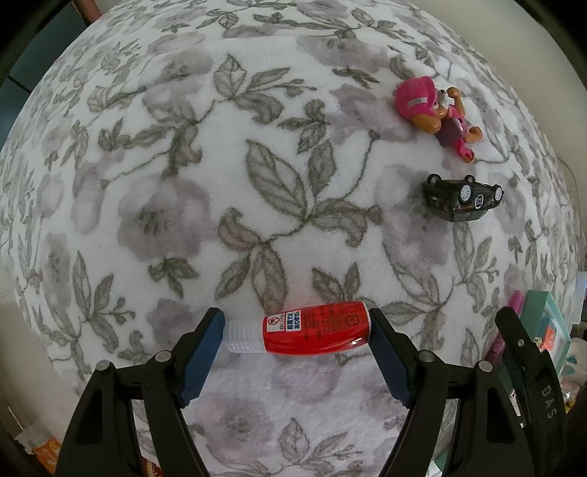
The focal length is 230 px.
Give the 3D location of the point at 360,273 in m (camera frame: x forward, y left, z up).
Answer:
(0.128, -0.040, -0.013)

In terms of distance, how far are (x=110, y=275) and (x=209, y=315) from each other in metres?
0.085

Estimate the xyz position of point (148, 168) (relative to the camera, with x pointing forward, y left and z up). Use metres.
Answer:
(0.120, 0.095, 0.055)

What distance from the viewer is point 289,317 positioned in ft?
0.350

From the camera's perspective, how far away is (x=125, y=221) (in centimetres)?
11.8

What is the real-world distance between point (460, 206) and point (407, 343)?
0.088 m

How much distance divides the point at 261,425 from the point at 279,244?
4.93 inches

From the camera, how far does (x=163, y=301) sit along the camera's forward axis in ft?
0.392

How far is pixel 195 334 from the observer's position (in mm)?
89

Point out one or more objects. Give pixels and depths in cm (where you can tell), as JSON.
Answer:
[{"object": "pink dog figurine", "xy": [435, 116], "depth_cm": 11.0}, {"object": "clear cap", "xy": [245, 336]}, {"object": "overturned black toy car", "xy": [462, 198], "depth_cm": 10.2}]

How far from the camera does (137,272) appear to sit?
0.388 feet

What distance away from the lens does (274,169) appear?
126 mm

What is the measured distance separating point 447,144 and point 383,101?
5.9cm

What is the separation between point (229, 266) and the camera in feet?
0.403

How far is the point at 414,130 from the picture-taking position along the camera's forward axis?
13.2cm
